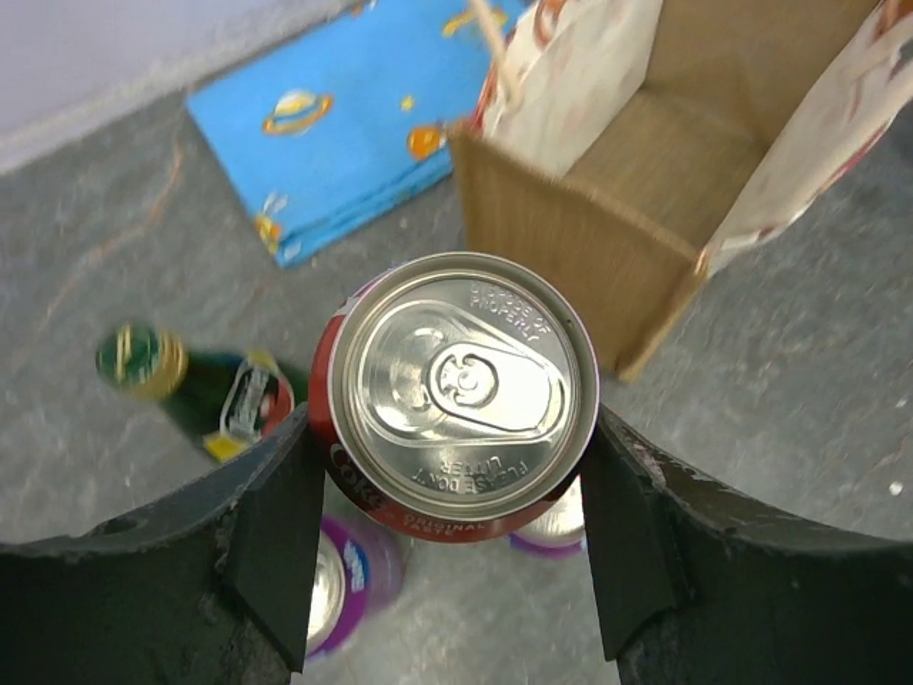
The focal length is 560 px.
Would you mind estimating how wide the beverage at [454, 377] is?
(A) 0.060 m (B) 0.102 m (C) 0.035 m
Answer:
(A) 0.060 m
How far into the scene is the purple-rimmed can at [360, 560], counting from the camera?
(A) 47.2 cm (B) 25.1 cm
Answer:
(B) 25.1 cm
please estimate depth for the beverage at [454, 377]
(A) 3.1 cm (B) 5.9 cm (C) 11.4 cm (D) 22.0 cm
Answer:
(C) 11.4 cm
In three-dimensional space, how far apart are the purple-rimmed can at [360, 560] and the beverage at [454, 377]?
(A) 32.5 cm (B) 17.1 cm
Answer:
(B) 17.1 cm
